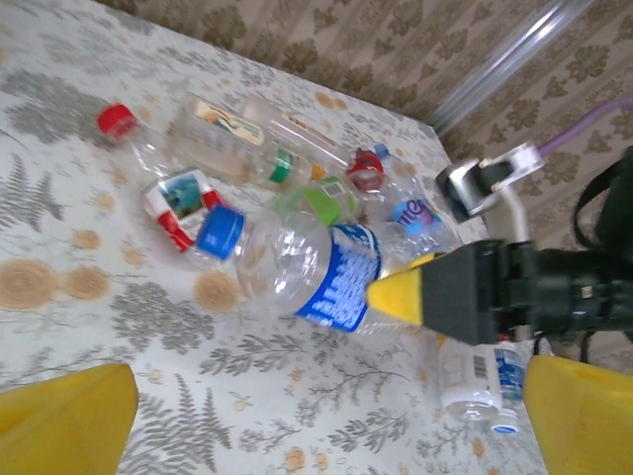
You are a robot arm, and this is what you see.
### distance from the bottle seen at (176, 195) to the white cap seen at (506, 421)? A rough figure will do. Say it as you would aloud.
eighteen inches

### Teleop here, how wide is the white cap so I can set the jaws? A rough figure will do. Say it as you would aloud.
one inch

### What's the z-distance of the white cap from the camera? A rough figure will do. Say it as you would aloud.
eighteen inches

### Okay, the bottle seen at (176, 195) versus the blue label seen at (413, 213): which one's closer to the camera?
the bottle

